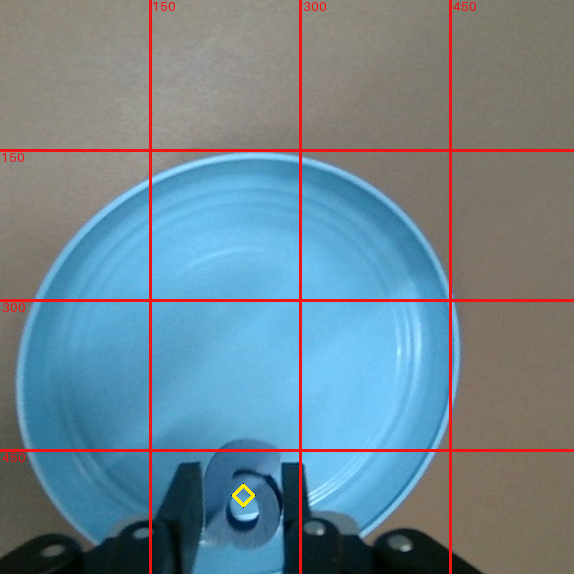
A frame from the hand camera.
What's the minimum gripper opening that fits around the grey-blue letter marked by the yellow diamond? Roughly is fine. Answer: approx. 2 centimeters
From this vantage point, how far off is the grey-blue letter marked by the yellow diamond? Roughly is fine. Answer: approx. 14 centimeters
